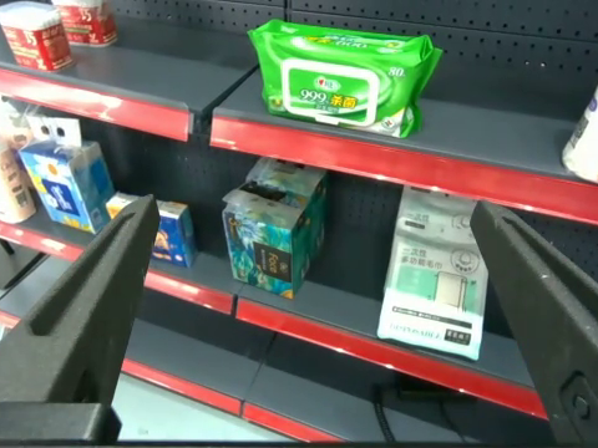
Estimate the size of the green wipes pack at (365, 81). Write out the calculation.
Actual span: about 18.9 cm
Opposite edges: (260, 71), (424, 87)
Span in the image = sqrt((424 - 260)^2 + (87 - 71)^2) = 165 px
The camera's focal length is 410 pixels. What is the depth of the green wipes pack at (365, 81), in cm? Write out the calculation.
Distance from the camera = focal length * actual span / span in the image = 410 * 18.9 / 165 = 47.0 cm
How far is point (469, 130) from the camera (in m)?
0.51
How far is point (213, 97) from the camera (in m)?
0.55
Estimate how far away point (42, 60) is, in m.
0.59
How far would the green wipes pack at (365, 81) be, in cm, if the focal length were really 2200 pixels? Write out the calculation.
Distance from the camera = focal length * actual span / span in the image = 2200 * 18.9 / 165 = 252.0 cm
